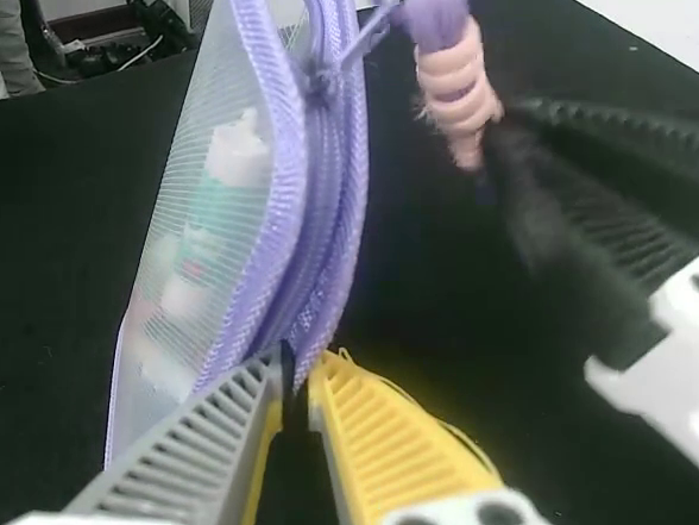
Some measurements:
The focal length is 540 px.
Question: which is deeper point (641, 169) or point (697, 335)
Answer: point (641, 169)

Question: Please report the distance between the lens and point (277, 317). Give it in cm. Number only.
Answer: 12.1

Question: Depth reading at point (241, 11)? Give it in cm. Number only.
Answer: 13.0

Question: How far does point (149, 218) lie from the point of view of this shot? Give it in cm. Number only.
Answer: 33.6

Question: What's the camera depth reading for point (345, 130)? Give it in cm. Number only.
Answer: 11.9

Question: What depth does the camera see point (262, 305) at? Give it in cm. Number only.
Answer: 11.9

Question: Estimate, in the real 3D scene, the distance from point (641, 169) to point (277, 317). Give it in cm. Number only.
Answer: 10.6

